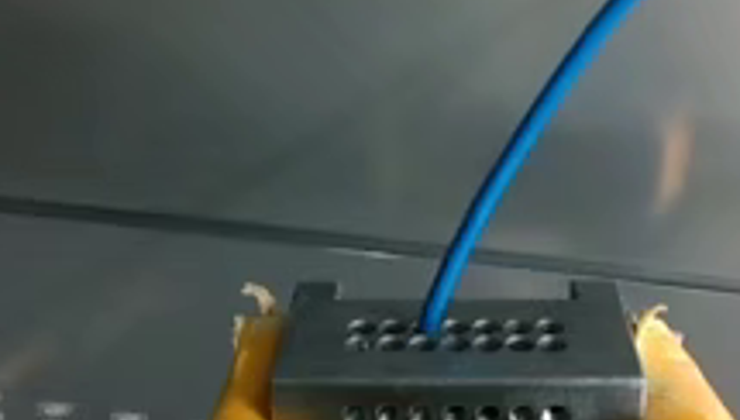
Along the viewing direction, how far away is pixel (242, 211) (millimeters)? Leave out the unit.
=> 242
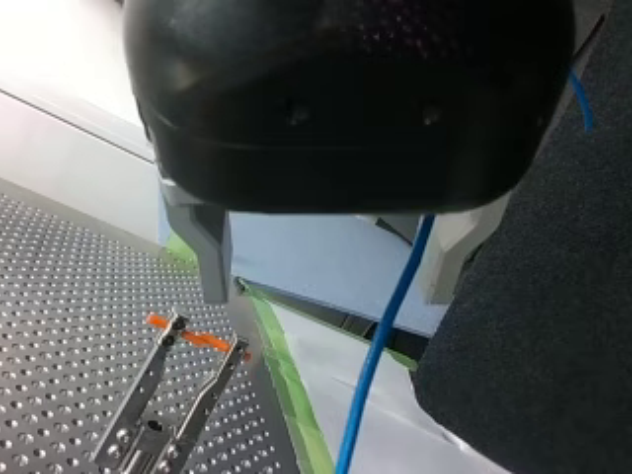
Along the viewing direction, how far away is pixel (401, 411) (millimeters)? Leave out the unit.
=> 810
